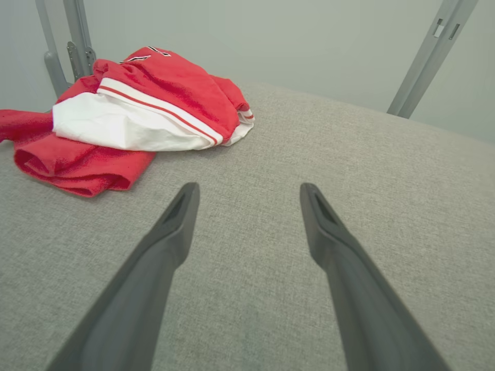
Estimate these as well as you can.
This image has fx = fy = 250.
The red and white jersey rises 40 millimetres from the table.
